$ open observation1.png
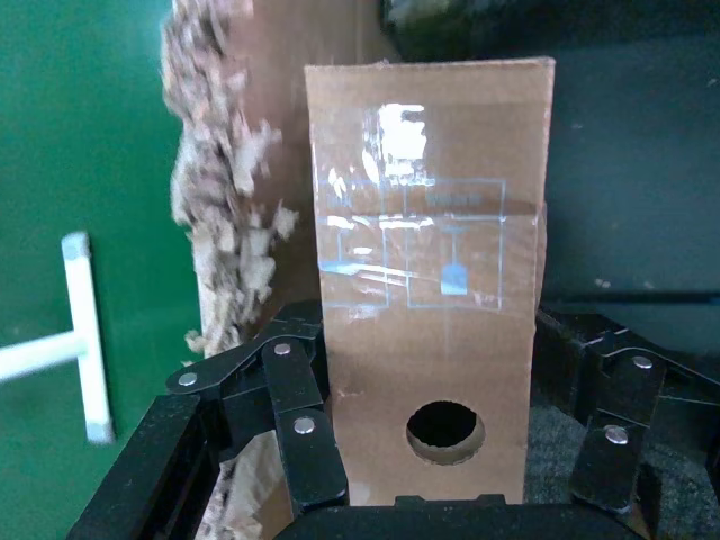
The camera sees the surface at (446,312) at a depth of 128 millimeters.
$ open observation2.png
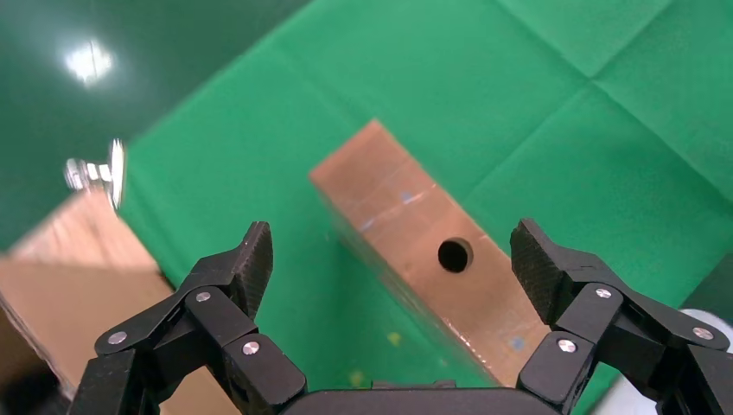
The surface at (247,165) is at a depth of 423 millimeters.
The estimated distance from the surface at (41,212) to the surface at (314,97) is 320 millimeters.
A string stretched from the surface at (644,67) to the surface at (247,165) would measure 514 millimeters.
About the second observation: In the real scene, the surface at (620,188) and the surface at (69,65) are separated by 659 millimeters, point to point.
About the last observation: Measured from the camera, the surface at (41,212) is 399 millimeters away.
